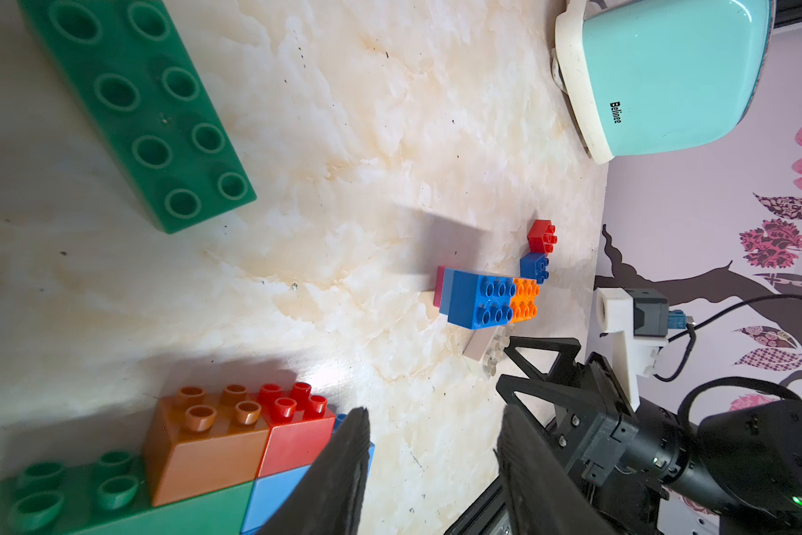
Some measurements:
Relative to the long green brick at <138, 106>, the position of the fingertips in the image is lower.
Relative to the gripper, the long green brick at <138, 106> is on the left.
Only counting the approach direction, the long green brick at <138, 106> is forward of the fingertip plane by 3.7 cm.
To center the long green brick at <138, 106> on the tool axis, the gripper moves 8.8 cm left and 8.5 cm up.
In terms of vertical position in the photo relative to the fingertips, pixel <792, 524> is further down.
